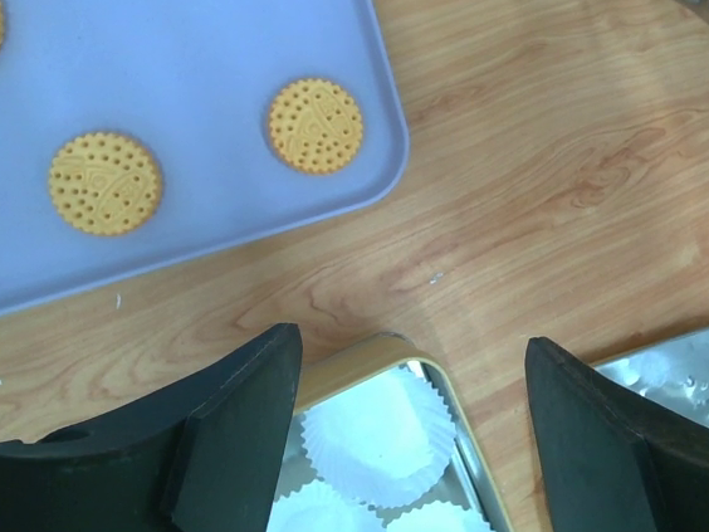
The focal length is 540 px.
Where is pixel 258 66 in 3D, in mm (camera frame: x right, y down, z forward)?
(-48, -101, 281)

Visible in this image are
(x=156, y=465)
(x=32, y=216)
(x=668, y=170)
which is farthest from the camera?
(x=668, y=170)

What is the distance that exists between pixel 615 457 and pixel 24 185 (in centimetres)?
27.8

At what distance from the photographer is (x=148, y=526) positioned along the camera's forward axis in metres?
0.070

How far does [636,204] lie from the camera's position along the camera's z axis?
1.079ft

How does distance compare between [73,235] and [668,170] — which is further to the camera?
[668,170]

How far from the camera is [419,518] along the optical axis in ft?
0.970

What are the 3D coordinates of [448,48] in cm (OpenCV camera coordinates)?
(5.3, -12.2, 30.1)

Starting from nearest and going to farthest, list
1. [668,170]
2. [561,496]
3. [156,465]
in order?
[156,465] → [561,496] → [668,170]

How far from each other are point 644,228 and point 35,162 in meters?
0.340

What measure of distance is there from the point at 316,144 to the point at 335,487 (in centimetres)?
17.6

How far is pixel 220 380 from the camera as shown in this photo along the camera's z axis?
0.340 feet

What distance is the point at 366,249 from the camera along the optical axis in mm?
301

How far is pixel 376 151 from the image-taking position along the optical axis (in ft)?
0.962

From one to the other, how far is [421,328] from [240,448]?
214 millimetres

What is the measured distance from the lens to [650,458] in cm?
6.6

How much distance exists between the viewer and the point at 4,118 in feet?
0.868

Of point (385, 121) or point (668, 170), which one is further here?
point (668, 170)

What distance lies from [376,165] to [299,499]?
0.178 meters

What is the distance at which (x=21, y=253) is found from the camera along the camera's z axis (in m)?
0.269

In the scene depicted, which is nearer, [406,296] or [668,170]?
[406,296]

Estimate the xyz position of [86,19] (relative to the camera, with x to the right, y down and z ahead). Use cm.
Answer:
(-12.4, -11.5, 26.7)

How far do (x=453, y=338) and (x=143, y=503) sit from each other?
0.259m
